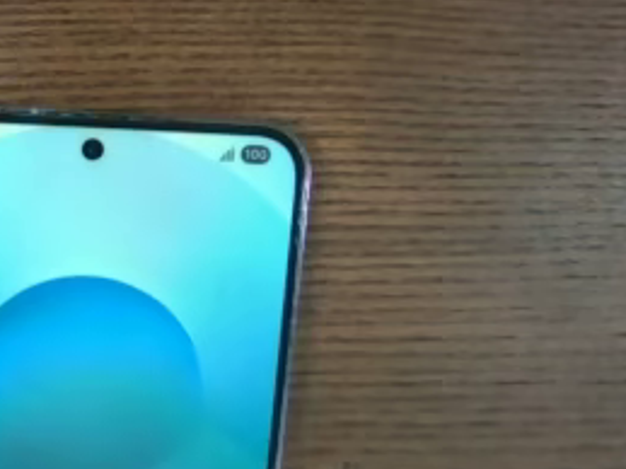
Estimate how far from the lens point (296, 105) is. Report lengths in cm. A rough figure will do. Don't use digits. fourteen centimetres
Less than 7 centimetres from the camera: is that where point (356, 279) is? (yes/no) no
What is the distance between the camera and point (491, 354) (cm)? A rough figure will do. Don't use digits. sixteen centimetres
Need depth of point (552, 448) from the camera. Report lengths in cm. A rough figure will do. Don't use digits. seventeen centimetres
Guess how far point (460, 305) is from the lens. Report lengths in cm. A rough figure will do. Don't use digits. fifteen centimetres
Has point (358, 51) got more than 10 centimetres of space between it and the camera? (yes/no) yes
